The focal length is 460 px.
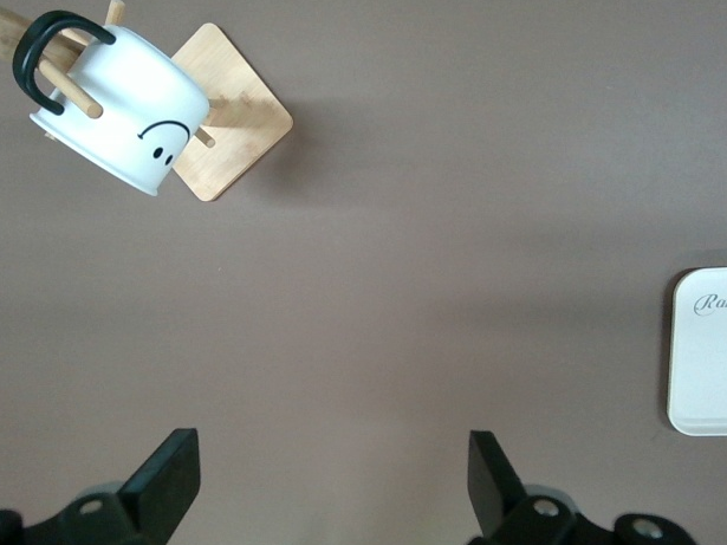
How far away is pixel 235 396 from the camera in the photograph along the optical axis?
25.61 inches

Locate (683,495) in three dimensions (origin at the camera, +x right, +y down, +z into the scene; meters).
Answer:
(0.436, 0.304, 0.612)

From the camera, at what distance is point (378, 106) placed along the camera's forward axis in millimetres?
569

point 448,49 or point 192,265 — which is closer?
point 448,49

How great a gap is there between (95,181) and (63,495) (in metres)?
0.495

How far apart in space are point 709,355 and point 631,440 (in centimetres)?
14.8

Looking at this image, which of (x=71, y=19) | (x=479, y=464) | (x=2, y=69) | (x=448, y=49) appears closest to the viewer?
(x=479, y=464)

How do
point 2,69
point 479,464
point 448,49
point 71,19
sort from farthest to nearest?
point 2,69, point 448,49, point 71,19, point 479,464

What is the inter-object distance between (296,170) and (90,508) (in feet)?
1.718

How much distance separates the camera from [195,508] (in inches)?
27.07

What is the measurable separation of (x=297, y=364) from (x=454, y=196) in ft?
1.013

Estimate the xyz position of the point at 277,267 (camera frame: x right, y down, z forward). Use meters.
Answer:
(-0.116, -0.006, 0.614)

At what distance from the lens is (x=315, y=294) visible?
2.018 feet

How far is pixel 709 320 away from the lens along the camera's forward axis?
569mm

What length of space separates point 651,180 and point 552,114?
0.145 m

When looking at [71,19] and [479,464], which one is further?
[71,19]

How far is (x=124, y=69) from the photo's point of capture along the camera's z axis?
11.98 inches

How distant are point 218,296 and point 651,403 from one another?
598mm

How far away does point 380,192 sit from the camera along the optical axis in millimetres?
585

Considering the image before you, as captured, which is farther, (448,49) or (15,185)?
(15,185)

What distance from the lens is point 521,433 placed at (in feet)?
2.031

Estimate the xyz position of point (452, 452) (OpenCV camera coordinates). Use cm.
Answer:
(12.4, 25.1, 63.3)

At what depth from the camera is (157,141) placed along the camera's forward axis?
1.071ft
